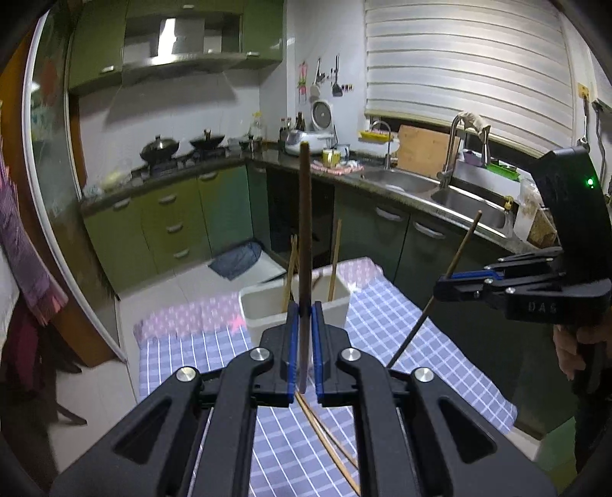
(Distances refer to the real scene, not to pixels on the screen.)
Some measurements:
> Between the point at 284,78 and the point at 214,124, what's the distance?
75.8 cm
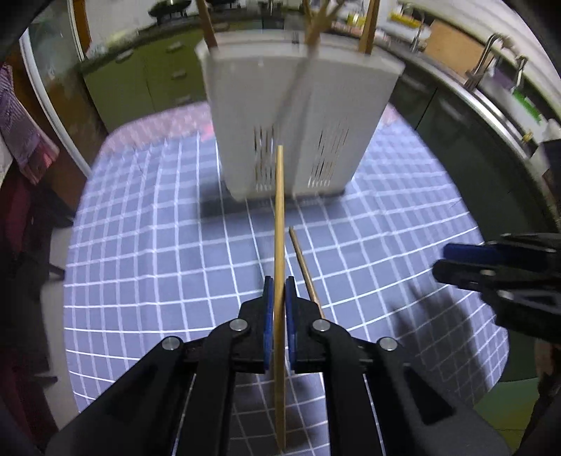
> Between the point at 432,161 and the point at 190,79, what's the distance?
159.0 cm
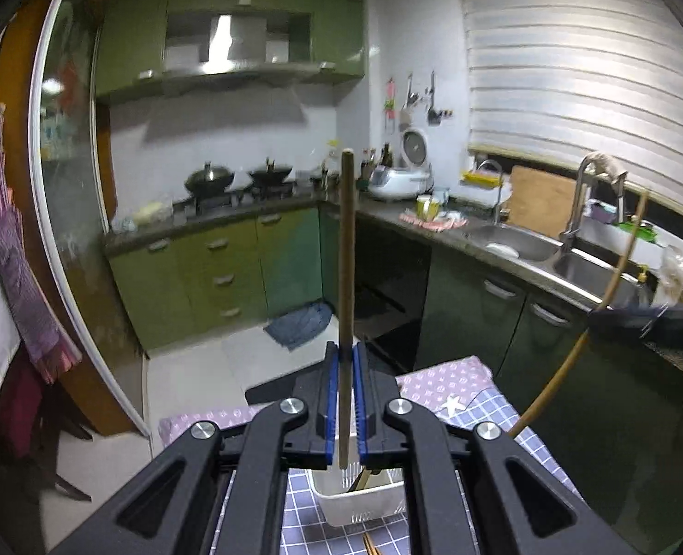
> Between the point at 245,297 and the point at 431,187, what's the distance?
130.3 cm
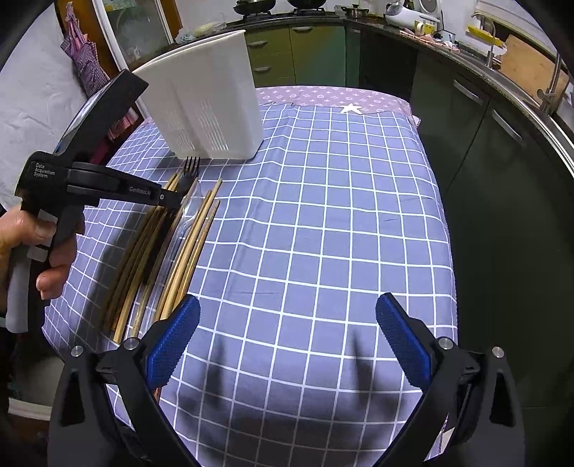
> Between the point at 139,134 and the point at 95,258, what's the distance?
32.2 cm
